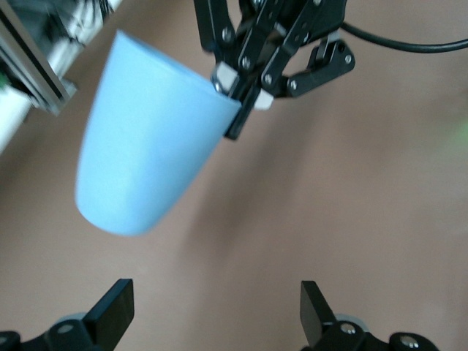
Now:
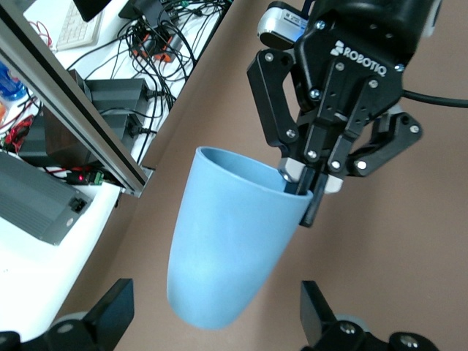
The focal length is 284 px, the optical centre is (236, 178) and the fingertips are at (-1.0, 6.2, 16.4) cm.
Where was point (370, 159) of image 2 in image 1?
[303, 81]
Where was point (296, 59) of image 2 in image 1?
out of view
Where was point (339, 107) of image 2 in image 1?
[280, 17]
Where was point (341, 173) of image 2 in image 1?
[272, 90]
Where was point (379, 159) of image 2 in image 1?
[311, 83]
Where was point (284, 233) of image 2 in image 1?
[208, 137]
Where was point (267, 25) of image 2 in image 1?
out of view
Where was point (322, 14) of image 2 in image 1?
out of view
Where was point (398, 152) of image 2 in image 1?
[330, 79]
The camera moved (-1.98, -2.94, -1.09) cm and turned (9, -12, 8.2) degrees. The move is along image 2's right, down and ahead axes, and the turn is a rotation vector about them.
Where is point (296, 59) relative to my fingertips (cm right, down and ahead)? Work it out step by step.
Match in image 1: out of view, so can't triangulate
Estimated depth ≈ 21.3 cm
Right of the camera = (x − centre x) × depth ÷ focal length = (296 − 236) × 21.3 ÷ 284 = 4.5 cm
Down from the camera = (y − centre y) × depth ÷ focal length = (59 − 178) × 21.3 ÷ 284 = -8.9 cm
From the fingertips = (right, down, depth) − fingertips = (4.5, -8.9, 21.3) − (-1.0, 6.2, 16.4) = (5.5, -15.1, 4.9) cm
Would closing now pinch that exact spot? no
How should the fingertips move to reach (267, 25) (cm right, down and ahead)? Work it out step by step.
Match in image 1: out of view, so can't triangulate
Estimated depth ≈ 23.5 cm
Right of the camera = (x − centre x) × depth ÷ focal length = (267 − 236) × 23.5 ÷ 284 = 2.6 cm
Down from the camera = (y − centre y) × depth ÷ focal length = (25 − 178) × 23.5 ÷ 284 = -12.7 cm
From the fingertips = (right, down, depth) − fingertips = (2.6, -12.7, 23.5) − (-1.0, 6.2, 16.4) = (3.6, -18.9, 7.1) cm
Would closing now pinch that exact spot? no
